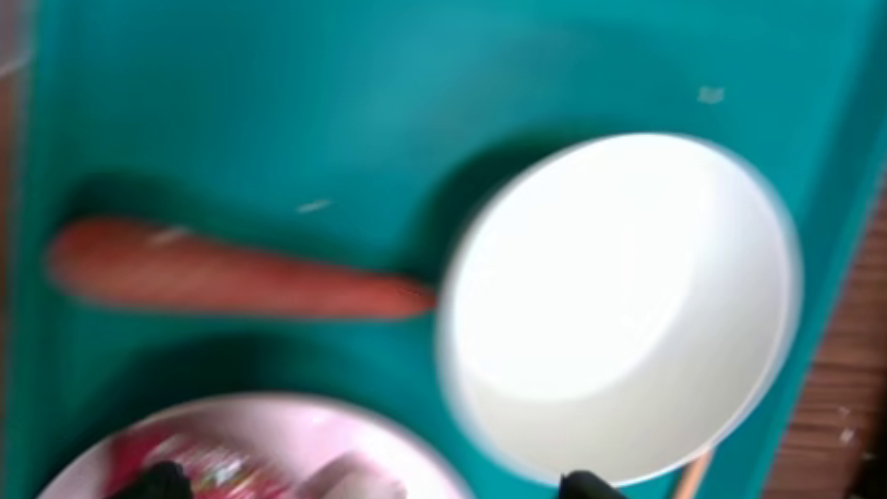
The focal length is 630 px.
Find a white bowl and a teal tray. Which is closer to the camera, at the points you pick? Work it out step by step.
White bowl: at (624, 281), depth ≈ 23.9 cm
Teal tray: at (283, 68), depth ≈ 20.9 cm
Compare the depths: 20.9 < 23.9
Closer to the camera: teal tray
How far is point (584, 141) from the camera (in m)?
0.23
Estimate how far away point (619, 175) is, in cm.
22.4
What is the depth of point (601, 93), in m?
0.23
